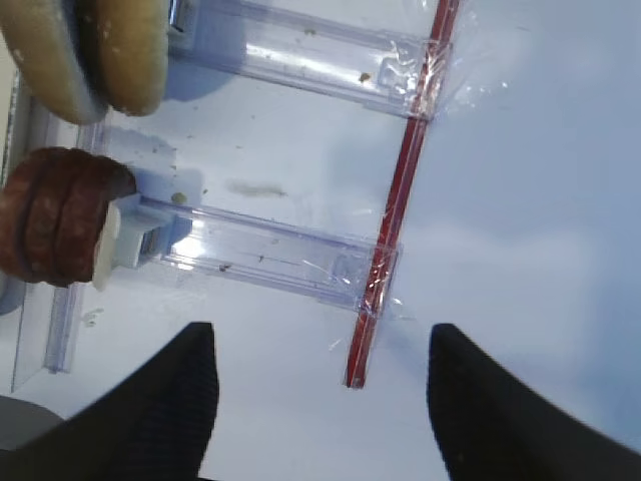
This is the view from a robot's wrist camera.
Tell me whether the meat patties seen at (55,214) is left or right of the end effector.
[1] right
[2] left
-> 2
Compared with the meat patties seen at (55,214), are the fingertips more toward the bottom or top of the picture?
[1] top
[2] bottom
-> 2
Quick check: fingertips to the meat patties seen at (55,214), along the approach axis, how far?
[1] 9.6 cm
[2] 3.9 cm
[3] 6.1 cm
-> 1
